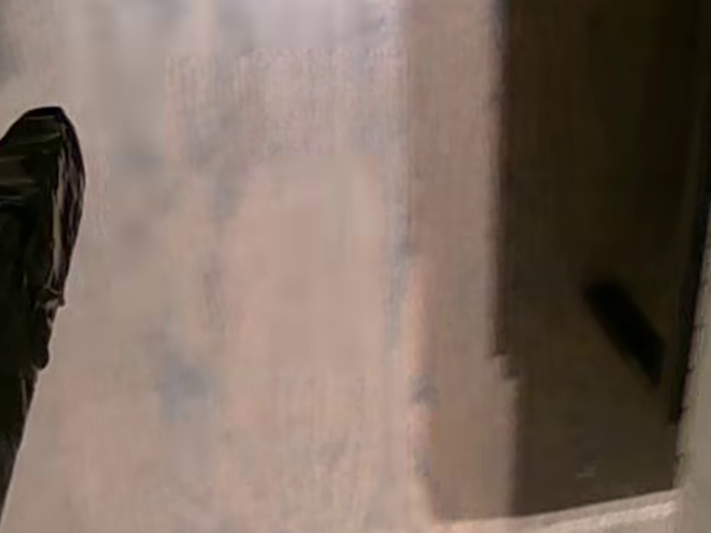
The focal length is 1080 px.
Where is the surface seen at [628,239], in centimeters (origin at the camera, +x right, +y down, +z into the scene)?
(13.8, -1.4, 54.1)

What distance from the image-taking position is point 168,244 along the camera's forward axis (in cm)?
49.4

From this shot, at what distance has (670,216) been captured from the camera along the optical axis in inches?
21.14

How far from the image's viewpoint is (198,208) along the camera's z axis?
48.7 centimetres

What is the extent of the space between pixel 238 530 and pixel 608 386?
0.216 metres

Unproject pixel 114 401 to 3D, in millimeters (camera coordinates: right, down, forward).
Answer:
(-118, 66, 533)

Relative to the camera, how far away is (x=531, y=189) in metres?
0.515

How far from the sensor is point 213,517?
1.909ft

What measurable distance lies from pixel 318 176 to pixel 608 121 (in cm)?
13.9

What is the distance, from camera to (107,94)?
1.483ft

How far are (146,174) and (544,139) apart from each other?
184 mm

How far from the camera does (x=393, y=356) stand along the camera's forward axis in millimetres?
551

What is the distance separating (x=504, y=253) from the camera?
531mm

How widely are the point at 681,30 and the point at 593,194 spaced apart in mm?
88

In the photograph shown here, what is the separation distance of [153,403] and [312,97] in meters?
0.176

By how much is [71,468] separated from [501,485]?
0.235 m

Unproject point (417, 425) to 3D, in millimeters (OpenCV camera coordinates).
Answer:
(33, 85, 578)

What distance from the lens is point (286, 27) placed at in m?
0.452
